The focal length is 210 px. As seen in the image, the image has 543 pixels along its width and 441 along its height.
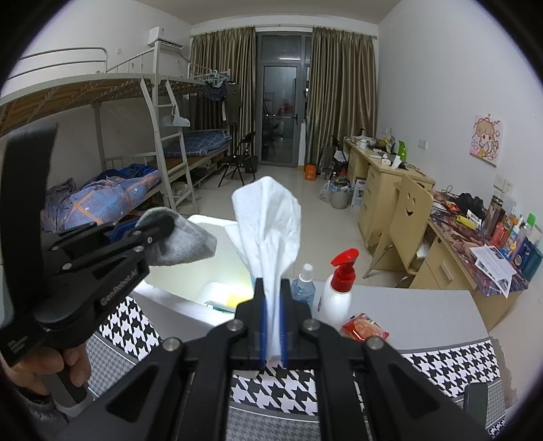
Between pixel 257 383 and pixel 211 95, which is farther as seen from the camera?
pixel 211 95

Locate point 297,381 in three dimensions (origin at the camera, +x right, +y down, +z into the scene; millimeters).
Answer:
(39, 230, 258)

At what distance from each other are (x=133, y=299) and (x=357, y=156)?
100.65 inches

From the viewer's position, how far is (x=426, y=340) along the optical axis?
0.290m

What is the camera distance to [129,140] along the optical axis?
2112 millimetres

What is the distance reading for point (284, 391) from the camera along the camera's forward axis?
0.796 ft

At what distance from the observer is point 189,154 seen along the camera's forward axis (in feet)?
8.701

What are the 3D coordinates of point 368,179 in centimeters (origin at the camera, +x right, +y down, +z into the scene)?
(92.2, -49.9, 180.2)

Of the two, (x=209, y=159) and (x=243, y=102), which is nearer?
(x=209, y=159)

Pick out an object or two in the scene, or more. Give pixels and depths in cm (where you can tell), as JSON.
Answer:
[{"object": "worktop", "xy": [424, 315], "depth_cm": 34.2}, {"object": "black-and-white houndstooth mat", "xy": [451, 369]}, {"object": "red snack packet", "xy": [365, 327], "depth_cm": 31.4}, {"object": "white tissue", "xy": [267, 223], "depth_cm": 13.6}, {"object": "clear small bottle", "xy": [303, 287]}, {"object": "red-topped pump bottle", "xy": [339, 288], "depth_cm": 23.2}]

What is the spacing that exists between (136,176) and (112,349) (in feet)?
5.398

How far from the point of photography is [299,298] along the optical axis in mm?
318

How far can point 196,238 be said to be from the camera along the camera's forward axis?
180mm

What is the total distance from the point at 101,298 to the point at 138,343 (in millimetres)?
313

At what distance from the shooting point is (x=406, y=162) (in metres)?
1.802

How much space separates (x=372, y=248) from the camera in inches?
67.53

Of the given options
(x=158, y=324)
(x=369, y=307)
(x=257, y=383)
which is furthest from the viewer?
(x=369, y=307)

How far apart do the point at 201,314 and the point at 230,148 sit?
3742mm
